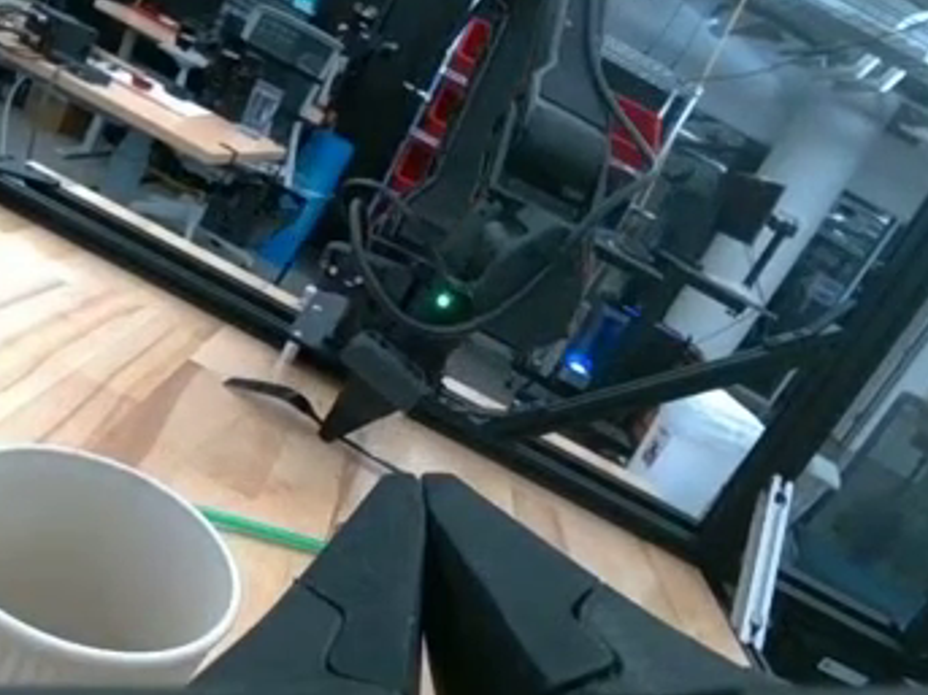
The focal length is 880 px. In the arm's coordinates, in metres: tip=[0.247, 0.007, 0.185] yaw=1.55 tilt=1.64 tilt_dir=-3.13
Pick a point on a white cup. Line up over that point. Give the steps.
White cup: pixel (82, 574)
Going straight down, the gripper lands: below the image
Gap right in the image ≈ -0.041 m
Gap up in the image ≈ 0.133 m
Image right, in the arm's axes = (cos(yaw), sin(yaw)) = (cos(1.55), sin(1.55)) = (0.021, 1.000)
Image up, in the arm's axes = (-sin(yaw), cos(yaw)) = (-1.000, 0.021)
Move = gap right * image right + gap up * image up = -0.041 * (0.021, 1.000) + 0.133 * (-1.000, 0.021) = (-0.134, -0.038) m
Goal = tip + move = (0.247, 0.007) + (-0.134, -0.038) = (0.113, -0.031) m
Distance to move = sqrt((-0.134)^2 + (-0.038)^2) = 0.139 m
Already lined up (within 0.02 m)? 0.139 >= 0.02, so no
